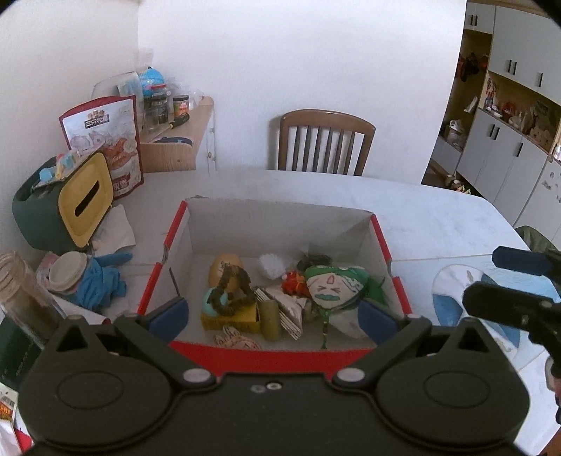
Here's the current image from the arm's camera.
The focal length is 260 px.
**If I drew a straight line from the red box at 379,239 to the green-capped doll at 330,284, how long would it be (mm)? Just the number.**
95

**How much distance separates the camera from the green-capped doll at 330,284 (mm)? Just the number.**
275

**Distance from the spot at pixel 78,276 to the spot at pixel 108,222 (mm)? Just the number.**
146

**Based on this photo, what's the distance between the spot at pixel 269,275 and the spot at pixel 475,140 (mm)? Just the number.**
2607

**How much distance separates the camera from the spot at pixel 475,140 (mm)? Just the number.**
1816

**Give the 3D distance separating the spot at pixel 355,155 and the spot at pixel 351,261. Report lengths in mm. Just the number.**
923

